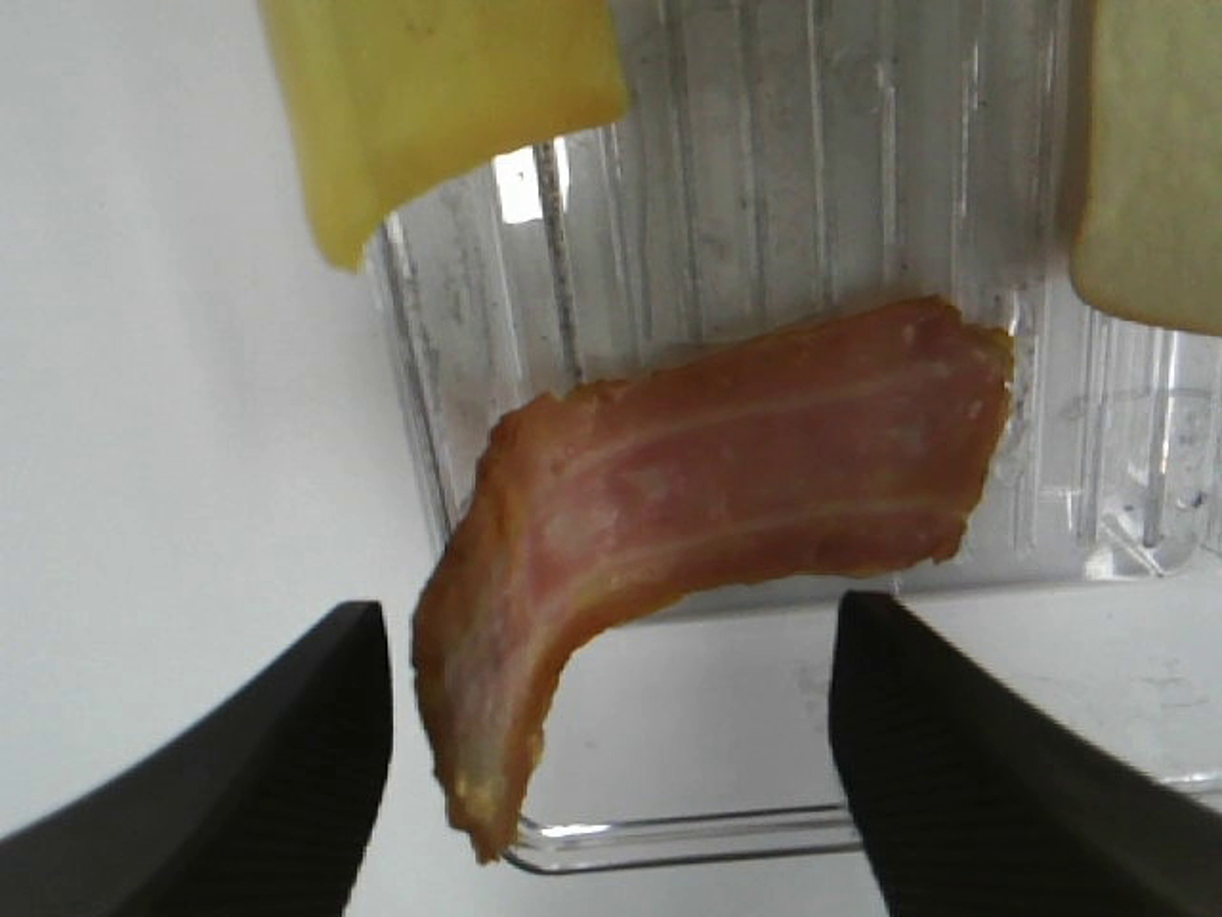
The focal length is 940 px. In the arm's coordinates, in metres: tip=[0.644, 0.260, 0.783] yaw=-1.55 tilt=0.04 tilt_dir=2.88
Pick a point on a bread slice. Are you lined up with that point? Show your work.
Bread slice: at (1148, 249)
Where the gripper would land: (606, 516)
Error right in the image ≈ 0.074 m
Error up in the image ≈ 0.048 m
Image right, in the arm's axes = (cos(yaw), sin(yaw)) = (cos(-1.55), sin(-1.55)) = (0.021, -1.000)
Image up, in the arm's axes = (-sin(yaw), cos(yaw)) = (1.000, 0.021)
Move = error right × image right + error up × image up = 0.074 × (0.021, -1.000) + 0.048 × (1.000, 0.021) = (0.050, -0.073) m
Target = tip + move = (0.644, 0.260) + (0.050, -0.073) = (0.694, 0.187) m
Length of the move = √(0.050² + (-0.073)²) = 0.088 m
Lined up (within 0.02 m)? 0.088 ≥ 0.02, so no
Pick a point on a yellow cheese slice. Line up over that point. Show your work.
Yellow cheese slice: at (405, 90)
Where the gripper would land: (606, 516)
Error right in the image ≈ -0.024 m
Error up in the image ≈ 0.069 m
Image right, in the arm's axes = (cos(yaw), sin(yaw)) = (cos(-1.55), sin(-1.55)) = (0.021, -1.000)
Image up, in the arm's axes = (-sin(yaw), cos(yaw)) = (1.000, 0.021)
Move = error right × image right + error up × image up = -0.024 × (0.021, -1.000) + 0.069 × (1.000, 0.021) = (0.068, 0.025) m
Target = tip + move = (0.644, 0.260) + (0.068, 0.025) = (0.712, 0.285) m
Length of the move = √(0.068² + 0.025²) = 0.072 m
Lined up before moving (within 0.02 m)? 0.072 ≥ 0.02, so no
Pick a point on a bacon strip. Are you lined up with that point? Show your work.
Bacon strip: at (825, 447)
Where the gripper would land: (606, 516)
Error right in the image ≈ 0.036 m
Error up in the image ≈ 0.011 m
Image right, in the arm's axes = (cos(yaw), sin(yaw)) = (cos(-1.55), sin(-1.55)) = (0.021, -1.000)
Image up, in the arm's axes = (-sin(yaw), cos(yaw)) = (1.000, 0.021)
Move = error right × image right + error up × image up = 0.036 × (0.021, -1.000) + 0.011 × (1.000, 0.021) = (0.012, -0.036) m
Target = tip + move = (0.644, 0.260) + (0.012, -0.036) = (0.656, 0.224) m
Length of the move = √(0.012² + (-0.036)²) = 0.038 m
Lined up (within 0.02 m)? 0.038 ≥ 0.02, so no
